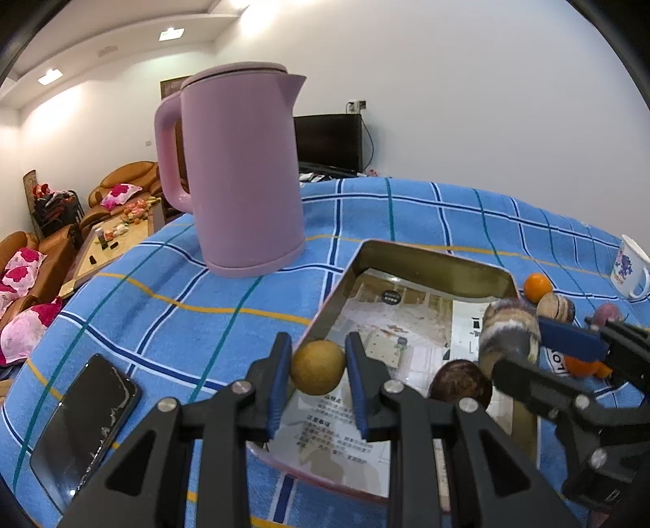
Question: Which object lies further away from the lens, point x=397, y=167 or point x=212, y=107?
A. point x=212, y=107
B. point x=397, y=167
Answer: B

Question: Quick one: depth of point x=474, y=242?
A. 517 mm
B. 299 mm
Answer: B

Question: how far between point x=212, y=107 and point x=137, y=176
A. 3593 mm
B. 2126 mm
Answer: A

Question: Find the depth of point x=137, y=176.
A. 1642 mm
B. 3939 mm
C. 2543 mm
D. 1060 mm
Answer: C

Question: Distance of point x=187, y=470 from the lens?
A. 227 mm
B. 51 mm
C. 107 mm
Answer: B

Question: If I'm looking through this camera, how far away is point x=455, y=363?
A. 276 mm
B. 132 mm
Answer: B

Question: How far into the scene is point x=414, y=74, counting from the camera?
A. 506 mm
B. 2219 mm
C. 1060 mm
Answer: C

